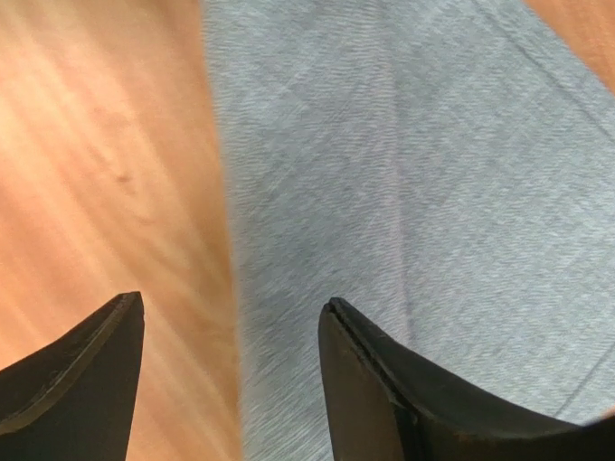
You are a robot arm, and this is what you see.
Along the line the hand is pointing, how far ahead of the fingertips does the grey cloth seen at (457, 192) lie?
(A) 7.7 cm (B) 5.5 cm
B
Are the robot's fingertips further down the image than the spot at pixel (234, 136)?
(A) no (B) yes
B
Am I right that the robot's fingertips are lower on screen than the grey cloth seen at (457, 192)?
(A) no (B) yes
B
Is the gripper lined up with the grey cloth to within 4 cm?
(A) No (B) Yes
A
